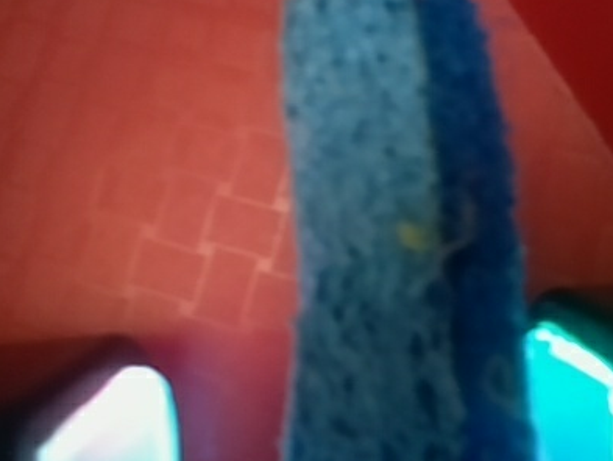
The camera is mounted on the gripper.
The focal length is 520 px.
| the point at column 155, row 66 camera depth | 7.7 cm |
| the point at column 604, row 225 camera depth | 6.8 cm |
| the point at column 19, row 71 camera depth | 7.9 cm |
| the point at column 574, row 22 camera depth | 6.3 cm |
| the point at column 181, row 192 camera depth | 7.5 cm |
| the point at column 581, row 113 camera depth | 6.9 cm |
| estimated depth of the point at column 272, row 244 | 7.3 cm |
